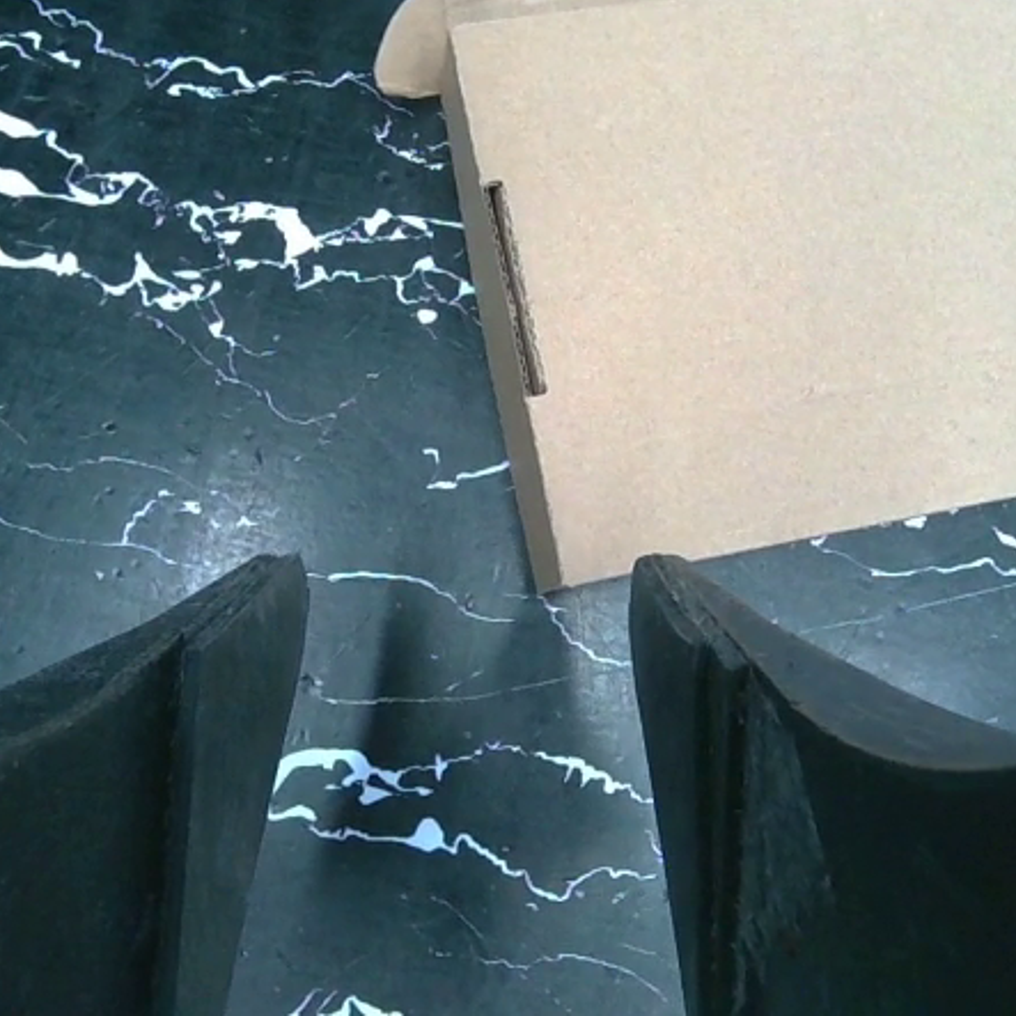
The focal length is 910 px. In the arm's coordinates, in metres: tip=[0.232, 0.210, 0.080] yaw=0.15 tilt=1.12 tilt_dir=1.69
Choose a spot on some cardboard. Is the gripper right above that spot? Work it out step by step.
Cardboard: pixel (840, 253)
Going straight down, the gripper lands at: (447, 610)
Offset right in the image ≈ 0.086 m
Offset up in the image ≈ 0.076 m
Image right, in the arm's axes = (cos(yaw), sin(yaw)) = (cos(0.15), sin(0.15)) = (0.989, 0.149)
Image up, in the arm's axes = (-sin(yaw), cos(yaw)) = (-0.149, 0.989)
Move = offset right * image right + offset up * image up = 0.086 * (0.989, 0.149) + 0.076 * (-0.149, 0.989) = (0.074, 0.088) m
New position = tip + move = (0.232, 0.210) + (0.074, 0.088) = (0.306, 0.298) m
Distance to move = sqrt(0.074^2 + 0.088^2) = 0.115 m
Lined up (within 0.02 m)? 0.115 >= 0.02, so no
